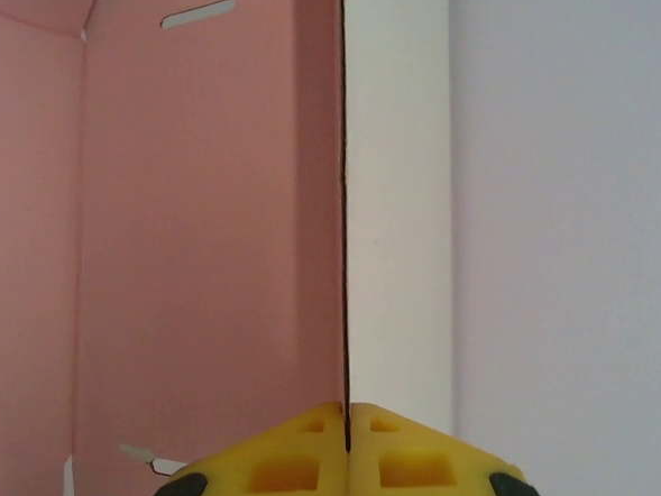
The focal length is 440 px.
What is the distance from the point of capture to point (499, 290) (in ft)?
1.61

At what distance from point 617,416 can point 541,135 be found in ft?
0.97

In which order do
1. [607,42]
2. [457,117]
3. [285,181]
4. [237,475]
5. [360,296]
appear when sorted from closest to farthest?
[237,475], [285,181], [360,296], [607,42], [457,117]

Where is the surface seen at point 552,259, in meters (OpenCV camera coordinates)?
(0.235, 0.012, 0.454)

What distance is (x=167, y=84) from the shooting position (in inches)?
6.60

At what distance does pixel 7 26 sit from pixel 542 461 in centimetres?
55.9

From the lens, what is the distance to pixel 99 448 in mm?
172

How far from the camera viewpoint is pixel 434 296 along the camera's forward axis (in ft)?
1.44

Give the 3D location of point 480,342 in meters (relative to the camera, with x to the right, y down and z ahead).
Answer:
(0.178, 0.112, 0.510)

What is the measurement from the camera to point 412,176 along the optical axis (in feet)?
1.31

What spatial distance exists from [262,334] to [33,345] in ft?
0.29

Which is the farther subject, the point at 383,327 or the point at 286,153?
the point at 383,327

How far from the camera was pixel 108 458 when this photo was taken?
171 mm

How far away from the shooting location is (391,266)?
1.205 feet

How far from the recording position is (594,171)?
0.43m

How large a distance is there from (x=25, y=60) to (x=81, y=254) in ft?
0.24

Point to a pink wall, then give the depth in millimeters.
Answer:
(208,235), 162 millimeters

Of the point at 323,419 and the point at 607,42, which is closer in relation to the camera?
the point at 323,419
